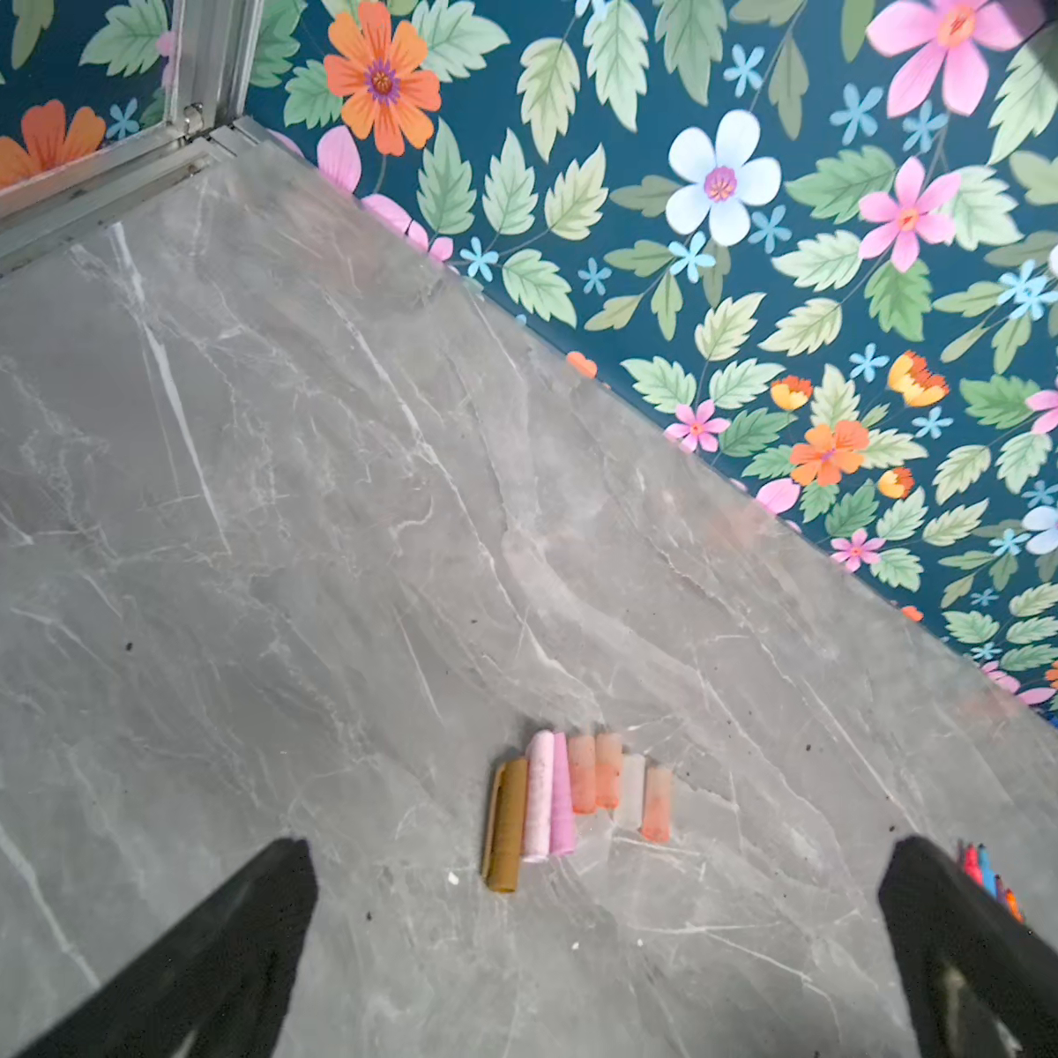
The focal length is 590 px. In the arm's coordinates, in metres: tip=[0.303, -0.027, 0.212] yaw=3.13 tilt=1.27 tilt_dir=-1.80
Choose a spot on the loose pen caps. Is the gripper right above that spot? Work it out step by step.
Loose pen caps: at (579, 796)
Where the gripper would land: (278, 1015)
Offset right in the picture ~ 0.117 m
Offset up in the picture ~ 0.091 m
Picture right, in the arm's axes = (cos(yaw), sin(yaw)) = (cos(3.13), sin(3.13)) = (-1.000, 0.012)
Picture up, in the arm's axes = (-sin(yaw), cos(yaw)) = (-0.012, -1.000)
Move = offset right * picture right + offset up * picture up = 0.117 * (-1.000, 0.012) + 0.091 * (-0.012, -1.000) = (-0.118, -0.090) m
New position = tip + move = (0.303, -0.027) + (-0.118, -0.090) = (0.185, -0.117) m
Distance to move = sqrt((-0.118)**2 + (-0.090)**2) = 0.148 m
Lined up (within 0.02 m)? 0.148 >= 0.02, so no
